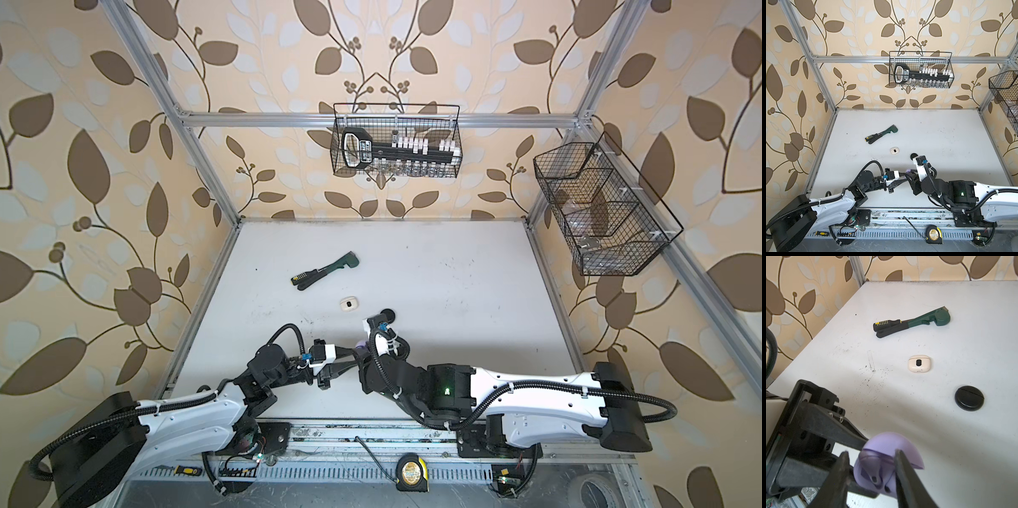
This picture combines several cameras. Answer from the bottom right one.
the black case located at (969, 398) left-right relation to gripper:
Right
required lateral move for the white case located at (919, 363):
Right
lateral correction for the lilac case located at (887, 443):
1.2 cm right
